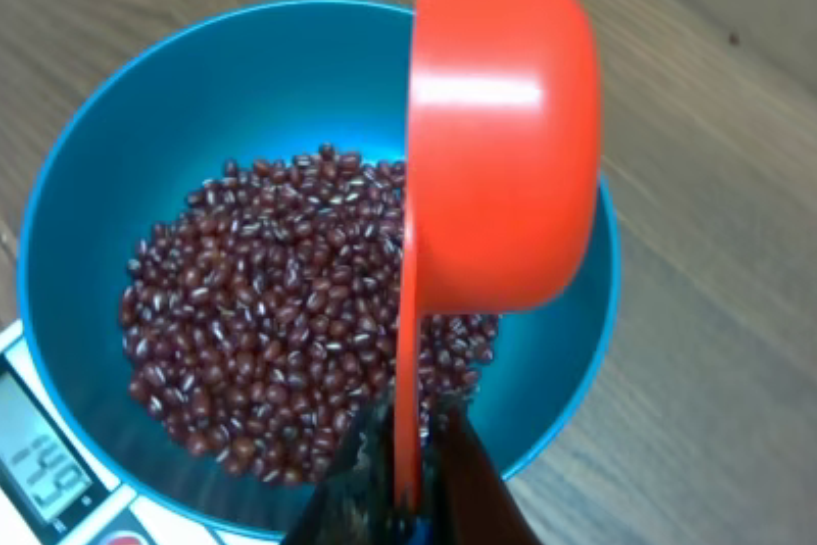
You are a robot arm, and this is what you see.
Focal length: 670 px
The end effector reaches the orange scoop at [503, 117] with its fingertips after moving 1.1 cm to the right, 4.2 cm up and 1.8 cm forward.
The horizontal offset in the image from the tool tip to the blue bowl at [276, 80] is 5.7 cm to the left.
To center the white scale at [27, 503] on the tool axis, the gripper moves 13.4 cm to the left and 11.4 cm down.
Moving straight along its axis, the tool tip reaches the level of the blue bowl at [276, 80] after 16.8 cm.
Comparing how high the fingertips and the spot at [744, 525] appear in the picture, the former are higher.
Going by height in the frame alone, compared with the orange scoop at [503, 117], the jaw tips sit lower.
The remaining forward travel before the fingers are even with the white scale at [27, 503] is 8.4 cm.
